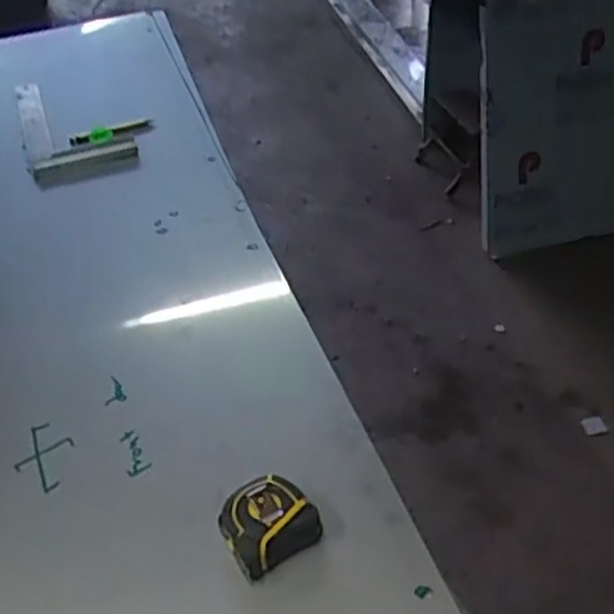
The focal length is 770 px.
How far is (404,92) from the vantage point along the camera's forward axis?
9.382ft

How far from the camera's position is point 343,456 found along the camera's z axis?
0.709m

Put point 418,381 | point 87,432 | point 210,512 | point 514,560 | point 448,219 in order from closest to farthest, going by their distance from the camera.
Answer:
point 210,512, point 87,432, point 514,560, point 418,381, point 448,219

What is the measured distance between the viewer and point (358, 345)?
1.884m

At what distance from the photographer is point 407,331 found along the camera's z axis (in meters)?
1.932

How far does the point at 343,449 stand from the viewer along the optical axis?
715 millimetres

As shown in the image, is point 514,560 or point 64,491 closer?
point 64,491

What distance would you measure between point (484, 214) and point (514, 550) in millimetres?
1064

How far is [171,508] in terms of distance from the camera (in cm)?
67.5

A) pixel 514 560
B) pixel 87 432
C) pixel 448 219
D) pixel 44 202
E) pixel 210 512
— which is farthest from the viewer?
pixel 448 219

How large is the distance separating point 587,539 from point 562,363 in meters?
0.508

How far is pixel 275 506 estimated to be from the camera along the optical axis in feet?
2.085

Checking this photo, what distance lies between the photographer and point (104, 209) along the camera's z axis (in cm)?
103.3

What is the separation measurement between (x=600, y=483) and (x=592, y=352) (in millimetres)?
412

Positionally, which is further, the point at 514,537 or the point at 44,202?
the point at 514,537

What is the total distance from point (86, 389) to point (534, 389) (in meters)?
1.283

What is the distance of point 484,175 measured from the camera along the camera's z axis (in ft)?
7.025

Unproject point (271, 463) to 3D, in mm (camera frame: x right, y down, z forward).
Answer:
(-32, 140, 694)

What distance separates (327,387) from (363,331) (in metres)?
1.165

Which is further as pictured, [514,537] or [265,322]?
[514,537]

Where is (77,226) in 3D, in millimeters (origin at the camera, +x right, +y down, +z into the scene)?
(-305, -107, 1026)

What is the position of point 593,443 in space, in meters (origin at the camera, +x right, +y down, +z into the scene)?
(0.614, 0.293, 1.671)

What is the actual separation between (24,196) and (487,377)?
118.4 centimetres
